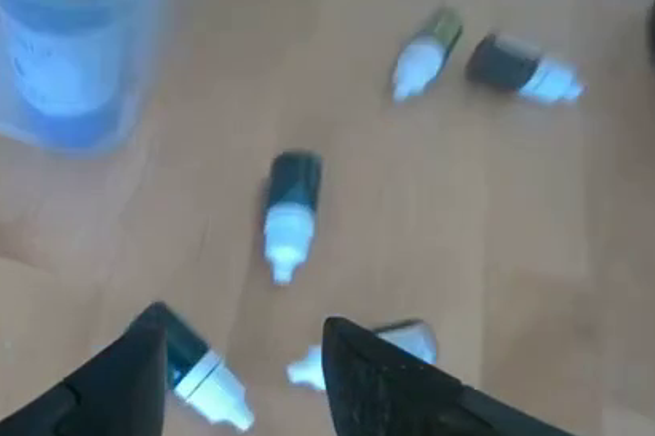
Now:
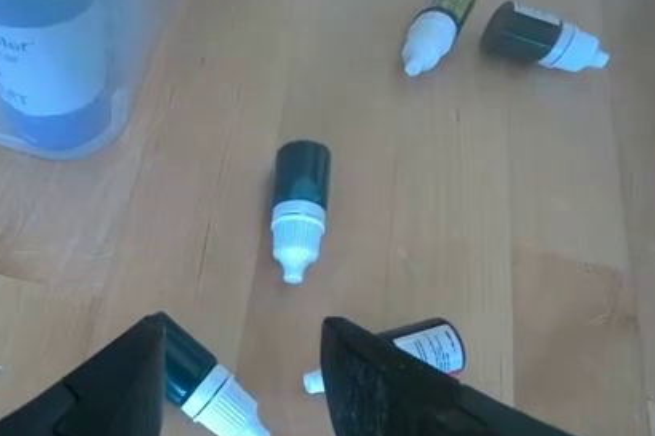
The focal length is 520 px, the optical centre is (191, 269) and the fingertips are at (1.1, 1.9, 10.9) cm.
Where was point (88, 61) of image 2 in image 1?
[106, 67]
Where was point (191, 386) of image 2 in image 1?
[185, 369]
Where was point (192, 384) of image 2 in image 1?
[185, 367]
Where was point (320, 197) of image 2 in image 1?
[311, 202]
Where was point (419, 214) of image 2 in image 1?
[401, 223]
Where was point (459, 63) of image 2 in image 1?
[445, 87]
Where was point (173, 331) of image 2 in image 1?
[170, 321]
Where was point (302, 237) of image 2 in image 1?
[293, 239]
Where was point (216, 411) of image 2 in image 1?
[207, 393]
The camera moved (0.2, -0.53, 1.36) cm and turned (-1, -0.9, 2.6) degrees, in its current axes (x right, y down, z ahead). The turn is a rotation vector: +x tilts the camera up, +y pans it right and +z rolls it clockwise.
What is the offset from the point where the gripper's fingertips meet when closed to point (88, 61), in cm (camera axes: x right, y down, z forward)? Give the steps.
Match in image 1: (106, 67)
Lens distortion: small
Corrected for the turn = (106, 67) rotated by (1, 0.9, -2.6) degrees = (104, 61)
Shift in x = 104 - 88 = 16 px
Pixels from centre = 104 - 191 = -87 px
Depth = (focal length × move right - pixels from centre × move ahead) / shift = (520 × 0.2 - (-87) × 1.36) / 16 = (104 - (-118.32)) / 16 = 222.32 / 16 = 13.9 cm
Right of the camera = (x - centre x) × depth / focal length = (88 - 191) × 13.9 / 520 = -2.8 cm
Down from the camera = (y - centre y) × depth / focal length = (61 - 269) × 13.9 / 520 = -5.6 cm
Offset = (right, down, depth) - fingertips = (-2.8, -5.6, 13.9) - (1.1, 1.9, 10.9) = (-3.9, -7.5, 3.0) cm
Would closing now pinch that exact spot? no
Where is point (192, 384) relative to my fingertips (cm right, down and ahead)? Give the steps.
Match in image 1: (185, 367)
Lens distortion: small
Corrected for the turn = (185, 367) rotated by (1, 0.9, -2.6) degrees = (197, 358)
Shift in y = 358 - 384 = -26 px
Pixels from centre = 358 - 269 = 89 px
Depth = (focal length × move down - pixels from centre × move ahead) / shift = (520 × (-0.53) - 89 × 1.36) / (-26) = (-275.6 - 121.04) / (-26) = -396.64 / (-26) = 15.3 cm
Right of the camera = (x - centre x) × depth / focal length = (192 - 191) × 15.3 / 520 = 0.0 cm
Down from the camera = (y - centre y) × depth / focal length = (384 - 269) × 15.3 / 520 = 3.4 cm
Offset = (right, down, depth) - fingertips = (0.0, 3.4, 15.3) - (1.1, 1.9, 10.9) = (-1.1, 1.5, 4.4) cm
Would closing now pinch that exact spot? no
